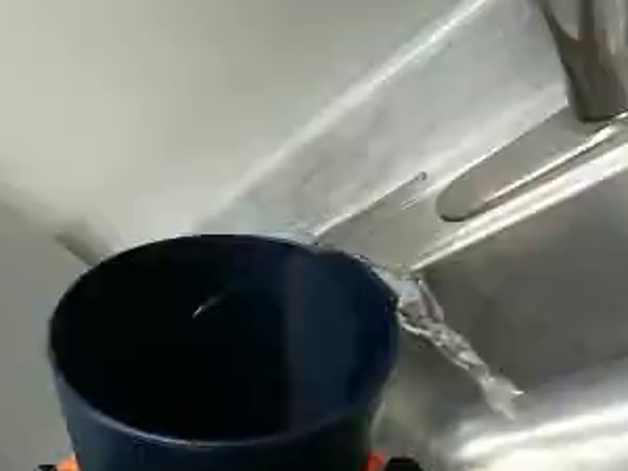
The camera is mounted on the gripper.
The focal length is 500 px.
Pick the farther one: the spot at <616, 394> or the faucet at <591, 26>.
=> spot at <616, 394>
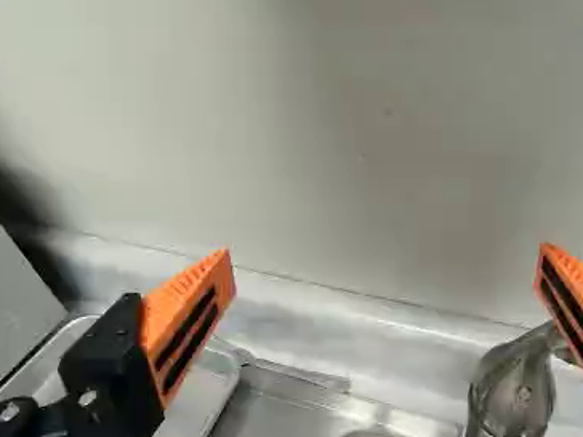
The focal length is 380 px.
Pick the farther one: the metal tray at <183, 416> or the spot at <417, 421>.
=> metal tray at <183, 416>
